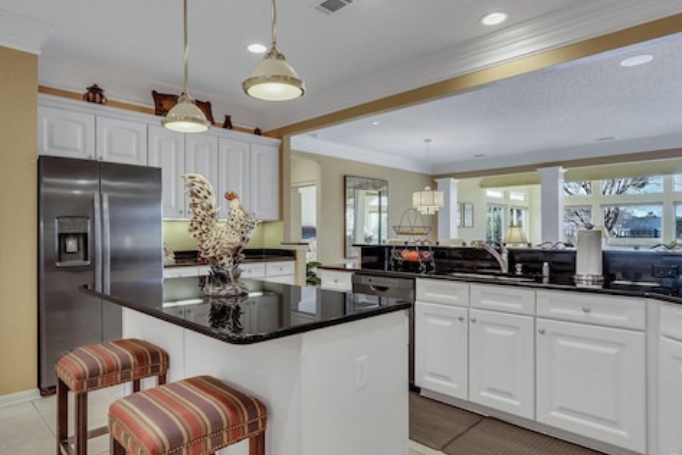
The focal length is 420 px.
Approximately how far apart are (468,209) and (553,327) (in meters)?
8.87

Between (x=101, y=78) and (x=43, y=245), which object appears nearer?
(x=43, y=245)

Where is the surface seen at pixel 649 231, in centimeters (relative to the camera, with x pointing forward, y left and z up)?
(979, -710, -9)

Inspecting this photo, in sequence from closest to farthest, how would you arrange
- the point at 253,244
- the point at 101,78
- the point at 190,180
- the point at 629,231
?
the point at 190,180 → the point at 101,78 → the point at 253,244 → the point at 629,231

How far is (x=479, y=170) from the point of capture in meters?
8.70

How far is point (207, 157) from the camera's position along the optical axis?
15.1 ft

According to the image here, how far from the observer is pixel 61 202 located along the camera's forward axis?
127 inches

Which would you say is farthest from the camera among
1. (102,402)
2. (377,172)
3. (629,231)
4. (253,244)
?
(629,231)

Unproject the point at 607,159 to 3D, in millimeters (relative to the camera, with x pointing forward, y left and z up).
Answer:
(7147, -4479, 1143)

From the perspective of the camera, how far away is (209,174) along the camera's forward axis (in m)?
4.60

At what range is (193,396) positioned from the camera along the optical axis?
145cm

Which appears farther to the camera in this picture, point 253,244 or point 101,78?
point 253,244

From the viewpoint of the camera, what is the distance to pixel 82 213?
11.0 ft

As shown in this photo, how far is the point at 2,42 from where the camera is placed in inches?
117

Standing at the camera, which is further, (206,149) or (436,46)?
(206,149)

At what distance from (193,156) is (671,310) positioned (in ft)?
13.7

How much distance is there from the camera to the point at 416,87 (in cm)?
384

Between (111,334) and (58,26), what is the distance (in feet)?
7.95

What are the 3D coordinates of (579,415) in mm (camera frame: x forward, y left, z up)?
(2377, -1344, -1062)

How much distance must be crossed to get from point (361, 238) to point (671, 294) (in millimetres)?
5640

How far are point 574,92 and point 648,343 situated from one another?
3.38m

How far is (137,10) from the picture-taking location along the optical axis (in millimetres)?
2914

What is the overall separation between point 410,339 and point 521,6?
2.42 meters
